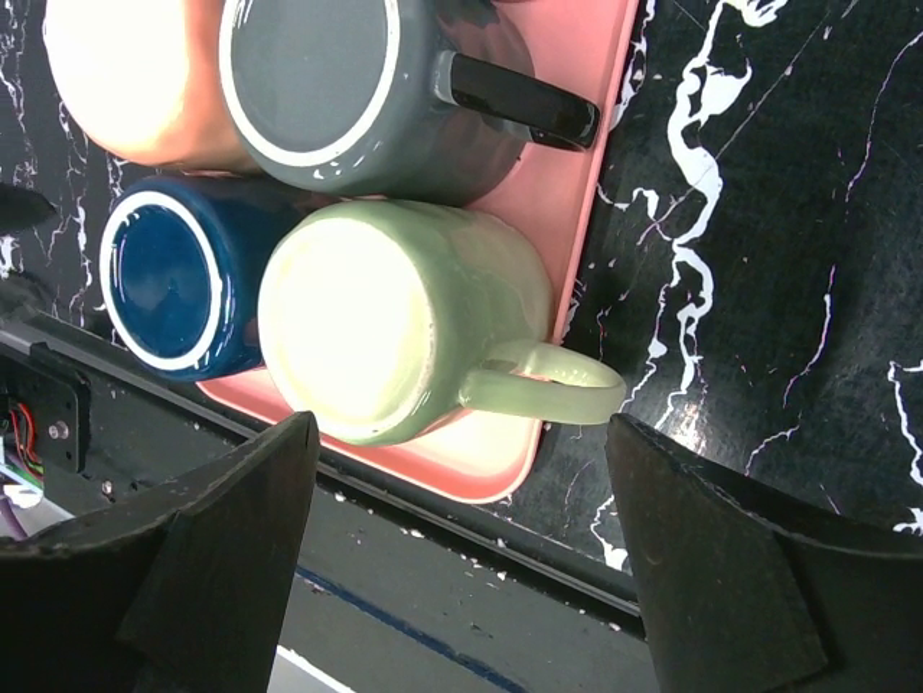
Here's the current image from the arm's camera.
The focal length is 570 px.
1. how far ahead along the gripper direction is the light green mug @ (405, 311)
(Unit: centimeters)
3.7
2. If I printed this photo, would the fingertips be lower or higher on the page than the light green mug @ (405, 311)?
lower
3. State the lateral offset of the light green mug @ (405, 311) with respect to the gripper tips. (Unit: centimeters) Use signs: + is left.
1.6
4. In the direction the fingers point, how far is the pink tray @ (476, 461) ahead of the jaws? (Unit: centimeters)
5.4
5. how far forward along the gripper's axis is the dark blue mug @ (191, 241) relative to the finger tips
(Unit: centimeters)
8.6
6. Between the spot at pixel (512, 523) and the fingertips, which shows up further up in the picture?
the fingertips
